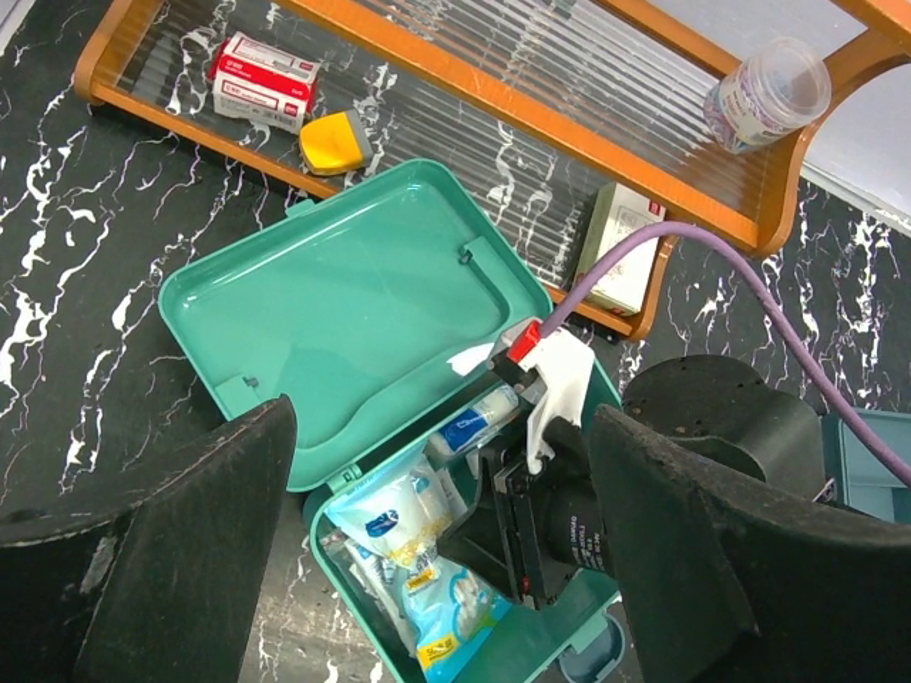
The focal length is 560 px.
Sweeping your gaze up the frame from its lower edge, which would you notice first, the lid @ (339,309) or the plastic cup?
the lid
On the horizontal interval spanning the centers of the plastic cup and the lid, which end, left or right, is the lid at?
left
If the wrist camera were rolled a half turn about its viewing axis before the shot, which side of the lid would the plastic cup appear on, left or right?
left
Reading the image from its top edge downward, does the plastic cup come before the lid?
yes
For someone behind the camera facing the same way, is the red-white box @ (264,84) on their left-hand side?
yes
